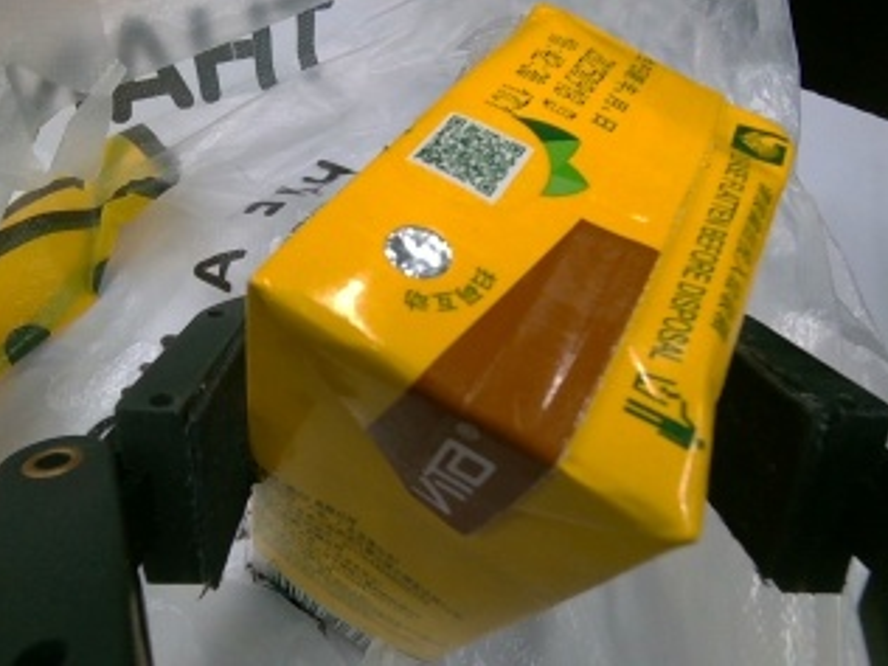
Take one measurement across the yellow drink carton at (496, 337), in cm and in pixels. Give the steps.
Real span ≈ 3.4 cm
Opposite edges: (293, 236), (710, 445)
Apparent span = √((710 - 293)² + (445 - 236)²) = 466 px
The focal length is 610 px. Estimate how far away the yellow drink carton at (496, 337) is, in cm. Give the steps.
Depth = focal length · real span / apparent span = 610 · 3.4 / 466 = 4.5 cm
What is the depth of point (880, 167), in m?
0.26
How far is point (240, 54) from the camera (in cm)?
19.2
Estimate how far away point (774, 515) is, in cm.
7.1
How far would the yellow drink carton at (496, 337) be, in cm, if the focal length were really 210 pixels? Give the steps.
Depth = focal length · real span / apparent span = 210 · 3.4 / 466 = 1.5 cm
